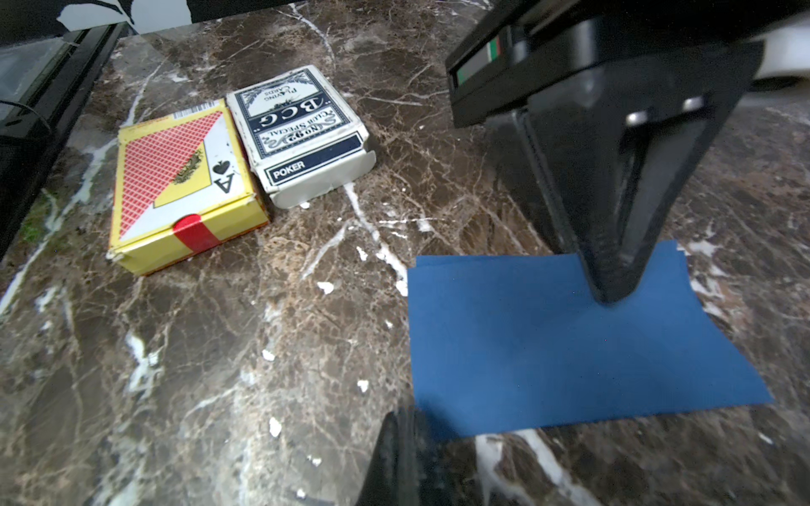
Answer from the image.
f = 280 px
Q1. By how much, and which way, is the blue paper at (569, 350) off to the side of the gripper?
(1) left by 0.064 m
(2) right by 0.064 m
A1. 2

Q2. Where does the blue-white box at (298, 131) sit laterally compared with the fingertips?
(1) left by 0.062 m
(2) right by 0.062 m
A2. 1

Q3. Please give the horizontal and the vertical move that line up the jaws with the yellow-red box at (175, 184).
(1) right by 0.121 m / down by 0.055 m
(2) left by 0.121 m / down by 0.055 m
(3) right by 0.121 m / up by 0.055 m
(4) left by 0.121 m / up by 0.055 m
A3. 4

Q4. By how much should the gripper move forward to bring its tips level with the yellow-red box at (175, 184)?
(1) 0.087 m
(2) 0.175 m
A4. 1

Q5. What advance is still needed to bring the fingertips level with the blue paper at (569, 350)?
(1) 0.010 m
(2) 0.044 m
(3) 0.005 m
(4) 0.021 m
A5. 4

Q6. Self-check: in my camera frame, up or down to aim at the blue-white box at (298, 131)?
(1) down
(2) up
A6. 2

